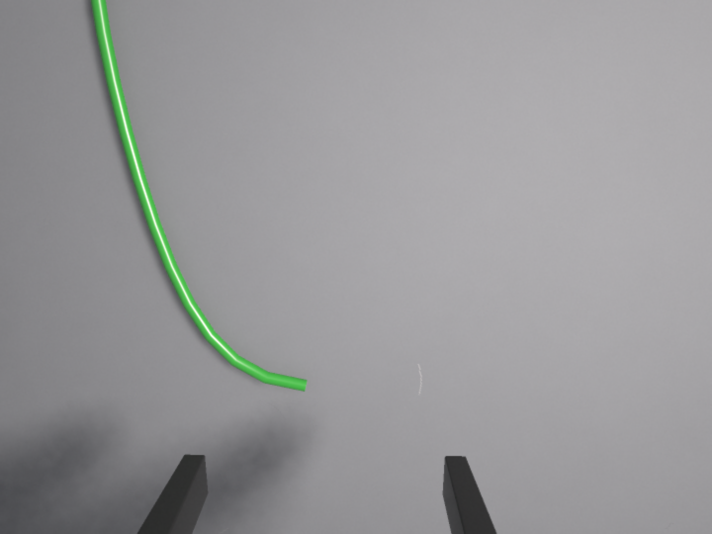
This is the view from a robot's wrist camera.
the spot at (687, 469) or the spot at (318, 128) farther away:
The spot at (687, 469).
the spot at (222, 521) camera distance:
27.6 centimetres.
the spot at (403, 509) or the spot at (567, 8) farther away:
The spot at (403, 509).
